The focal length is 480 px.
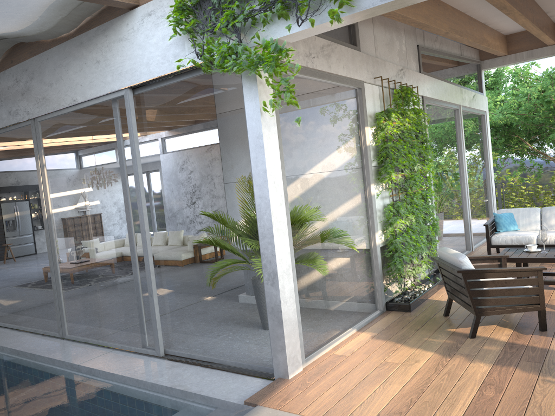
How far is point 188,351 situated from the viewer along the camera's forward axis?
4770 mm

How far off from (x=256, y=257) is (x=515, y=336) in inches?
97.2

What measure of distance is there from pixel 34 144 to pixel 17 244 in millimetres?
1452

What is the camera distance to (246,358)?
4.33 m

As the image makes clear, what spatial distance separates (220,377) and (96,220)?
2.28 m

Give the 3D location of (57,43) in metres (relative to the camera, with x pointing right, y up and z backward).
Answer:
(-2.47, 1.85, -5.40)

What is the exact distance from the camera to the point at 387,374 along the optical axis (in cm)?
385

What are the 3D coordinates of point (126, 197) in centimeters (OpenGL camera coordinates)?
(-156, 10, -496)

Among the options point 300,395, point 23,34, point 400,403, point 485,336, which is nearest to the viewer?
point 400,403

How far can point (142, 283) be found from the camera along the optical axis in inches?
195

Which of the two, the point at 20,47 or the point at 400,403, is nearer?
the point at 400,403

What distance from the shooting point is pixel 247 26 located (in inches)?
150

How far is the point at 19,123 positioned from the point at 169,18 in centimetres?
308

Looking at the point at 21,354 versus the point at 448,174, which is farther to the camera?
the point at 448,174

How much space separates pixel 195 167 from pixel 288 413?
2274 mm

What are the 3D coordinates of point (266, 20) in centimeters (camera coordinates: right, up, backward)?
(-8, 142, -364)

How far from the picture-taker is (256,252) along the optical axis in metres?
4.13

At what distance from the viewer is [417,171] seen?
6322 millimetres

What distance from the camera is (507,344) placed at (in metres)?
4.19

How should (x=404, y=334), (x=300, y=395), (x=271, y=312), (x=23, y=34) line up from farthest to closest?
(x=23, y=34)
(x=404, y=334)
(x=271, y=312)
(x=300, y=395)

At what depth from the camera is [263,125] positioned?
3850mm

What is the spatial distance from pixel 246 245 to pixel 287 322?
74cm

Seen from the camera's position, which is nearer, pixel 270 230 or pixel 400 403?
pixel 400 403
